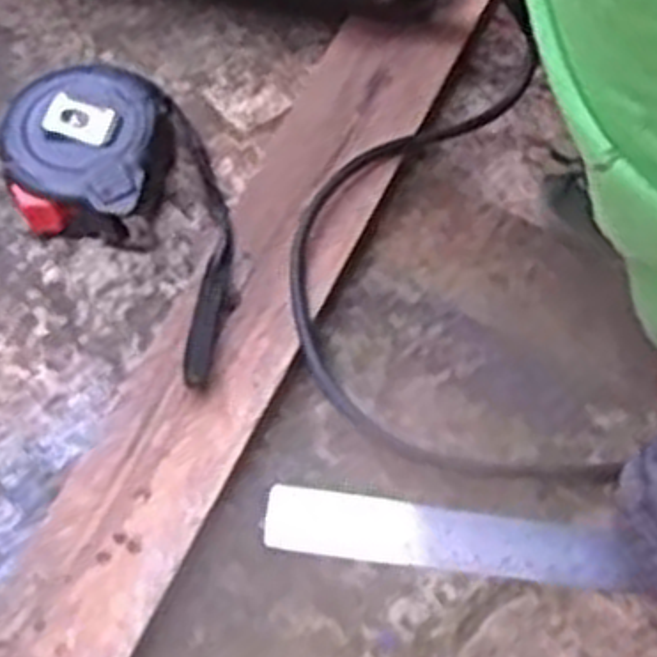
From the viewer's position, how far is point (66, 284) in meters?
0.635

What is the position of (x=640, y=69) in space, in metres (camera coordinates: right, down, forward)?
(0.090, -0.074, 0.378)

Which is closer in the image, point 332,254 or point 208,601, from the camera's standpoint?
point 208,601

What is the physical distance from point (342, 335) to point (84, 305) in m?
0.122

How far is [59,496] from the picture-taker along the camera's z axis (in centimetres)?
56.9

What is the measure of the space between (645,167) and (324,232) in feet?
0.786

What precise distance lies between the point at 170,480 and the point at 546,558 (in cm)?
16.1

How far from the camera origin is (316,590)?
0.564 m

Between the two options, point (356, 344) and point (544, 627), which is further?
point (356, 344)

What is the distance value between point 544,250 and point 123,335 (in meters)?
0.202

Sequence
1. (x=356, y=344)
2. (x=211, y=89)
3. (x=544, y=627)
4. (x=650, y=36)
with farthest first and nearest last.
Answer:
(x=211, y=89) → (x=356, y=344) → (x=544, y=627) → (x=650, y=36)

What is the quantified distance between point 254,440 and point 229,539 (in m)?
0.043

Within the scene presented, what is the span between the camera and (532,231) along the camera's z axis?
64.0 centimetres

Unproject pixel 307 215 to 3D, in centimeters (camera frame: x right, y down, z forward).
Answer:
(-1.0, -5.3, 62.5)

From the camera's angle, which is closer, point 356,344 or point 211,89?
point 356,344

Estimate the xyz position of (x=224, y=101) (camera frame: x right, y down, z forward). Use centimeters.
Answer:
(-5.4, -11.7, 68.5)

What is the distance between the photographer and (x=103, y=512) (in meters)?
0.564

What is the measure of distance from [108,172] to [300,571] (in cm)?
20.3

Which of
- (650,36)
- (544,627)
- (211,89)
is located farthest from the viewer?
(211,89)

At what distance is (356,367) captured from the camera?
0.608m

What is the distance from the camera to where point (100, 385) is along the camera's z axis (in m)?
0.610

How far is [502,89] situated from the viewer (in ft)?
2.213

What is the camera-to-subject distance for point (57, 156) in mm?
626
